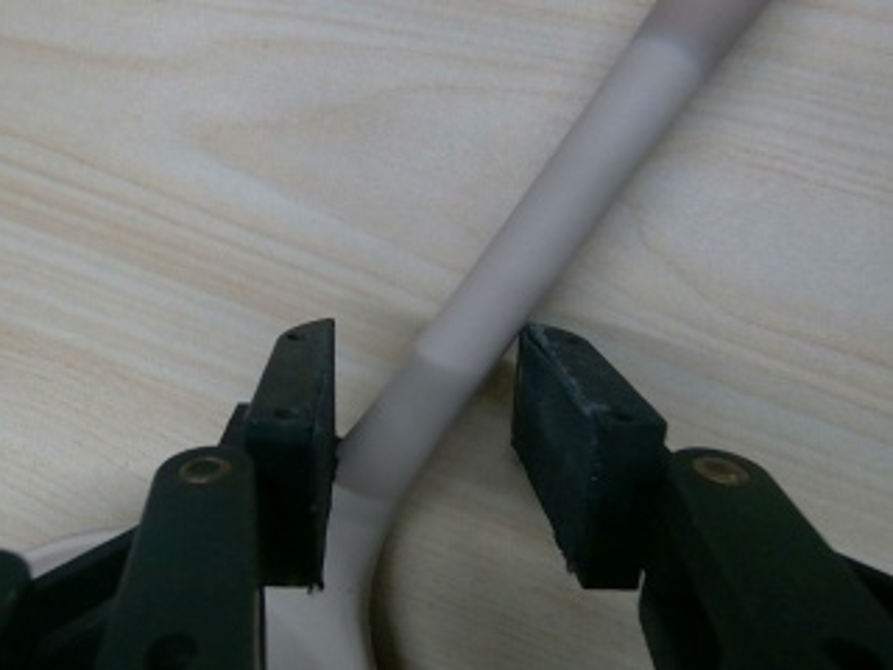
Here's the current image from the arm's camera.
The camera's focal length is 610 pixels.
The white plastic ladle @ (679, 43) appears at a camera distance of 112 mm.
